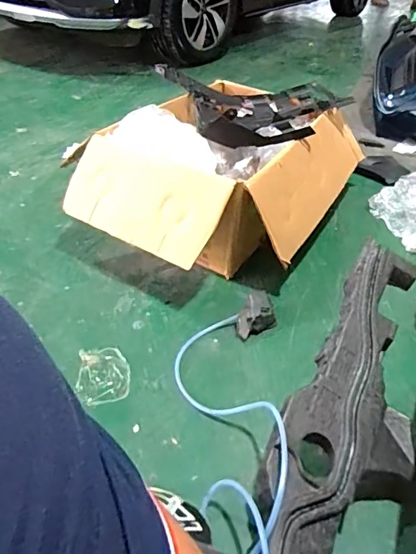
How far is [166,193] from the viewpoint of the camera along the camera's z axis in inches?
41.88

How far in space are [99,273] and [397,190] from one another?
102.7 cm

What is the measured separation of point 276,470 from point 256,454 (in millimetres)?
135

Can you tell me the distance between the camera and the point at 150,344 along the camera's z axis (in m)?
1.040

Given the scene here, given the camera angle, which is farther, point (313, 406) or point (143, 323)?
point (143, 323)

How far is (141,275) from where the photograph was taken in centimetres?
120.9

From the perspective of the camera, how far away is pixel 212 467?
849mm

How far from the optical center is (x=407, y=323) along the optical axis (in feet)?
3.683

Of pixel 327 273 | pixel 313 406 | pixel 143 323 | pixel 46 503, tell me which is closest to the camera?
pixel 46 503

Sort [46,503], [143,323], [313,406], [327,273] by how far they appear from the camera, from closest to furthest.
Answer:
[46,503]
[313,406]
[143,323]
[327,273]

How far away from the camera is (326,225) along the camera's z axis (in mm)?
1339

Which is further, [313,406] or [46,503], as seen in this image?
[313,406]

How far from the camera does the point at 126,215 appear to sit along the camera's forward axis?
1108 millimetres

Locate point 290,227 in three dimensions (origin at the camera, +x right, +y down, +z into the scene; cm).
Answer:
(20.8, -14.3, 113.1)

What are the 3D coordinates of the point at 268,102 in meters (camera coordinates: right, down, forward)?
(0.217, -0.635, 1.504)

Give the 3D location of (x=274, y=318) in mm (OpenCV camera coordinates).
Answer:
(153, 70, 1084)

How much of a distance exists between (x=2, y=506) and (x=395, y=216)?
145.9 cm

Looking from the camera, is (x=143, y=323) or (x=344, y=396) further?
(x=143, y=323)

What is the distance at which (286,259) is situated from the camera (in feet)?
3.575

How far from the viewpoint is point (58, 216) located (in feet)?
4.547

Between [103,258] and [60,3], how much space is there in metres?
1.790

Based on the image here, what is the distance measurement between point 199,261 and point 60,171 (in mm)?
689

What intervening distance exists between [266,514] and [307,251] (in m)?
0.727
